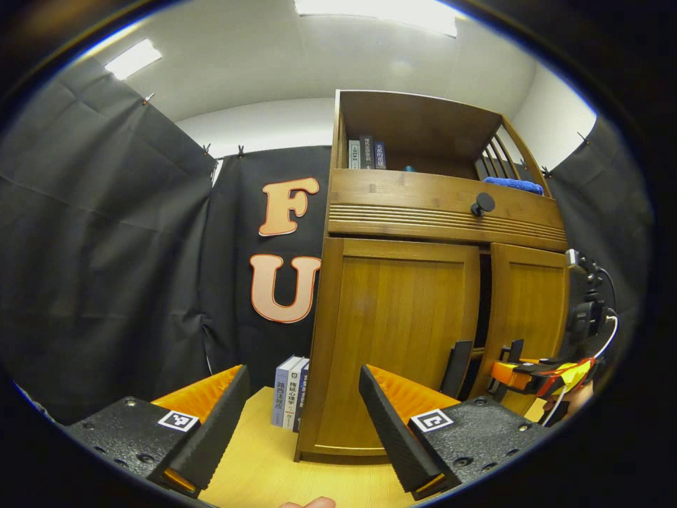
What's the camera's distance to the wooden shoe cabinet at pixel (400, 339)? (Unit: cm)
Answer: About 34.2 cm
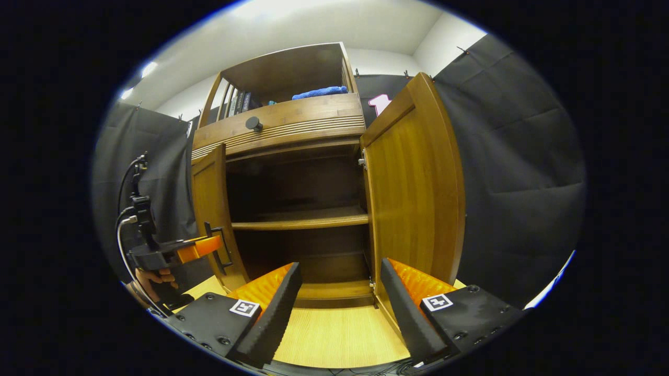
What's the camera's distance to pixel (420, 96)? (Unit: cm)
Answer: About 13.5 cm
